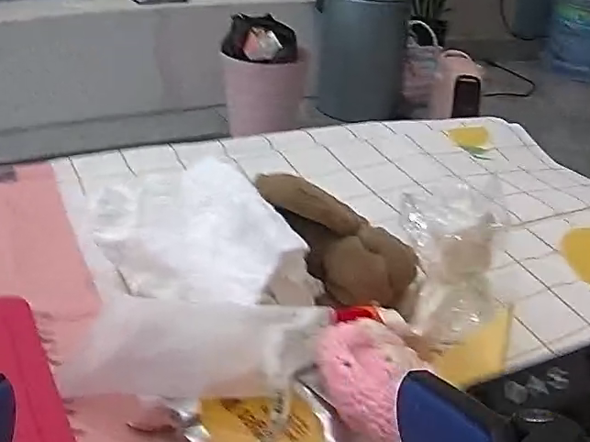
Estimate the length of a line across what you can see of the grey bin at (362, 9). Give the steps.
Actual size ≈ 23.0 cm
Edge pixels: (318, 43), (403, 50)
Apparent size = sqrt((403 - 318)^2 + (50 - 43)^2) = 85 px
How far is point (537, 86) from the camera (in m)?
2.229
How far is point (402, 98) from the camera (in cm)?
185.9
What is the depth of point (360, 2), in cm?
167.4
